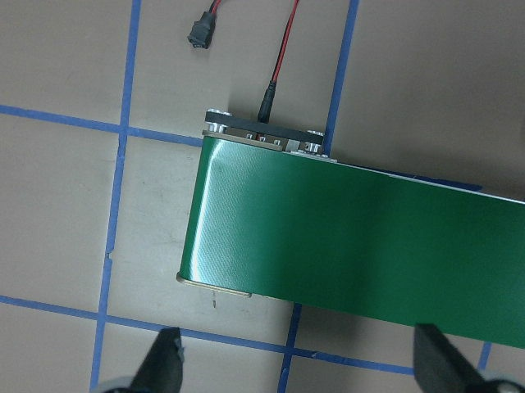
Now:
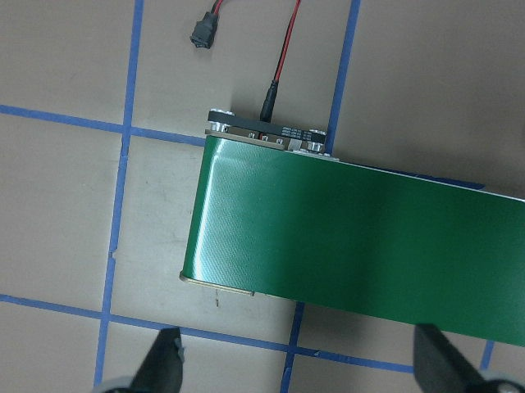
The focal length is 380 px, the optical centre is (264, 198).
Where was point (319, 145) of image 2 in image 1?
[317, 146]
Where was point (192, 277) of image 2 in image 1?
[189, 278]
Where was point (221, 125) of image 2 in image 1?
[219, 126]
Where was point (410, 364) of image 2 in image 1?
[409, 365]
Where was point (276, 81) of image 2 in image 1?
[273, 81]
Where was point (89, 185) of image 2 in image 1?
[85, 185]
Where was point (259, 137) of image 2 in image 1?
[257, 137]
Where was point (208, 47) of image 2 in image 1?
[206, 47]
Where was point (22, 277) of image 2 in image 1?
[18, 277]
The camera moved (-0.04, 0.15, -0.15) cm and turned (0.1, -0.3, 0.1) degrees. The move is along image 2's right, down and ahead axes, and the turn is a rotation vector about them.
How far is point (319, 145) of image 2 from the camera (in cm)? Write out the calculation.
Same point in image 1: (317, 146)
Lens distortion: small
Without the rotation = (317, 146) rotated by (-0.1, 0.3, -0.1) degrees = (319, 147)
Shift in y = 147 - 145 = 2 px, too small to triangulate
Depth by eye ≈ 40.0 cm
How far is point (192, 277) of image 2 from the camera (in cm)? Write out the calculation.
Same point in image 1: (189, 278)
Lens distortion: small
Without the rotation = (189, 278) rotated by (-0.1, 0.3, -0.1) degrees = (191, 279)
Shift in y = 279 - 277 = 2 px, too small to triangulate
Depth by eye ≈ 39.1 cm
